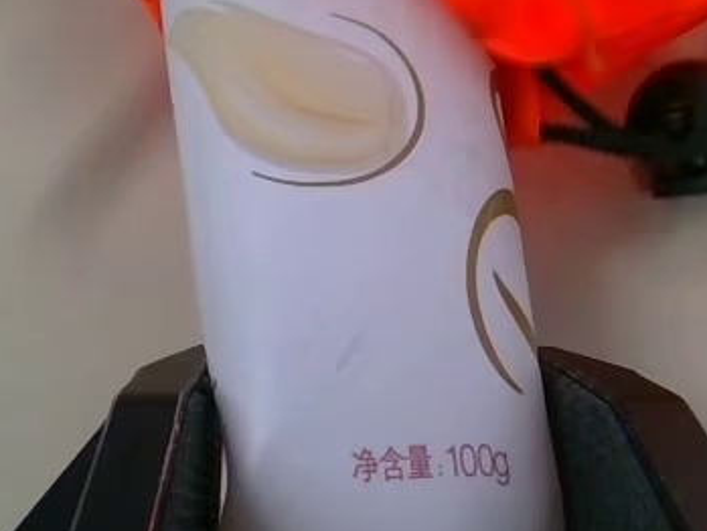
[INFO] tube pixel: <345, 351>
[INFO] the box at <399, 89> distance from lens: No box in this image
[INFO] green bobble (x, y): Not in this picture
